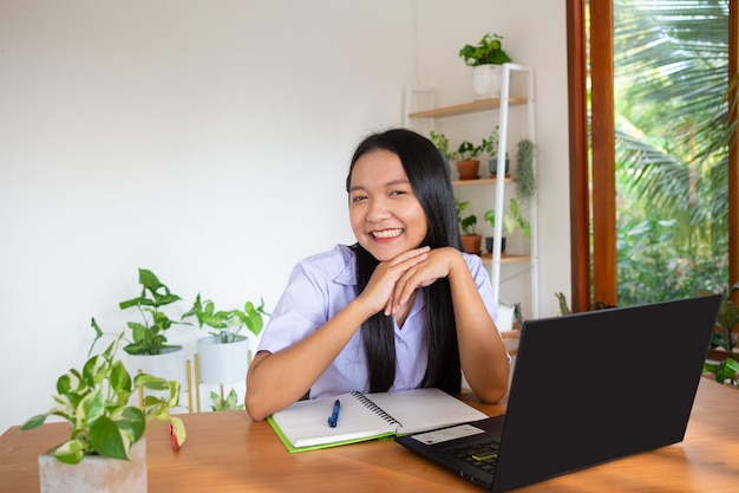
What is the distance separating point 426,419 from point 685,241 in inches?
79.5

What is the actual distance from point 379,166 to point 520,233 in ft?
6.85

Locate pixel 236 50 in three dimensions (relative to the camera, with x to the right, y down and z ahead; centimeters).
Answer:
(-65, -97, 364)

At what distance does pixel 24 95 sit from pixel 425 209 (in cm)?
238

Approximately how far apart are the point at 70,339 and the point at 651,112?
8.86 feet

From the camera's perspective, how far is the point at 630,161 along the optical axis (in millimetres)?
3066

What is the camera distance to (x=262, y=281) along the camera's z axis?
12.2 ft

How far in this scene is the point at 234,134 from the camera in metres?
3.65

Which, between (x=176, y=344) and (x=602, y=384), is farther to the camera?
(x=176, y=344)

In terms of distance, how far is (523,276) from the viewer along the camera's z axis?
355 centimetres

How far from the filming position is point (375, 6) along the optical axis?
3.95 meters

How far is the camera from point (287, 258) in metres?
3.79

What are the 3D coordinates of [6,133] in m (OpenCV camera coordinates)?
(-1.59, -0.49, 3.22)

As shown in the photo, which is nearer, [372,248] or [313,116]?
[372,248]

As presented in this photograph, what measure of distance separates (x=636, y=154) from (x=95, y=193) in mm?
2387

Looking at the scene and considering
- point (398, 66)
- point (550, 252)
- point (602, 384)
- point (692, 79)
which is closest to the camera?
point (602, 384)

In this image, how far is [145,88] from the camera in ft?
11.4

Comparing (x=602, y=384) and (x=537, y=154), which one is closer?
(x=602, y=384)

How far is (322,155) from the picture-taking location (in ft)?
12.6

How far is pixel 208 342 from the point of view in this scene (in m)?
3.35

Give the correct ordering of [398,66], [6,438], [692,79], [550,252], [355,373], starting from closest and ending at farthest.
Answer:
[6,438]
[355,373]
[692,79]
[550,252]
[398,66]

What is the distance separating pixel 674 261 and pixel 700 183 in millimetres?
326

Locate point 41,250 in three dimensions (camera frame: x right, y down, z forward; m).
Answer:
(-1.46, 0.02, 3.29)
